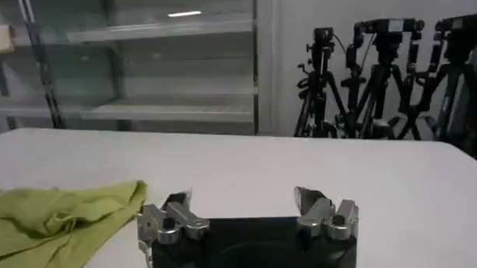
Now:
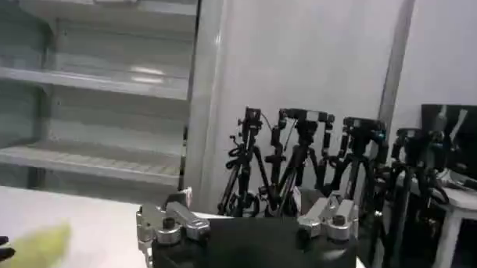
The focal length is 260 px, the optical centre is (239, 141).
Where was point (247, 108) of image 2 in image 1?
[317, 30]
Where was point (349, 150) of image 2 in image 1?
[444, 61]
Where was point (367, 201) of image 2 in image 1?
[472, 116]
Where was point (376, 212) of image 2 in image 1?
out of view
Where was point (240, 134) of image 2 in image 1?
[310, 61]
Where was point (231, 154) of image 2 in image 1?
[300, 85]
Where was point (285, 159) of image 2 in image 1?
[364, 80]
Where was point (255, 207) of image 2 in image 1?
[332, 136]
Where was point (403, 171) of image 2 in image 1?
out of view
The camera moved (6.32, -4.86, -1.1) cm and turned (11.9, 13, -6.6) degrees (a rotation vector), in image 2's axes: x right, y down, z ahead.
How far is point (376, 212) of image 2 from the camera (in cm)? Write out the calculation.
Same point in image 1: out of view, so can't triangulate
Depth by eye ≈ 107.5 cm
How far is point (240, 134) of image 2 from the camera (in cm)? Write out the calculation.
Same point in image 1: (310, 61)
Lens distortion: small
Corrected for the turn = (310, 61) rotated by (-11.9, -13, 6.6) degrees = (253, 124)
Shift in x = 253 - 240 = 13 px
Pixels from centre = 253 - 239 = 14 px
Depth = (focal length * move right - pixels from centre * move ahead) / shift = (260 * 6.32 - 14 * (-1.1)) / 13 = (1643.2 - (-15.4)) / 13 = 1658.6 / 13 = 127.6 cm
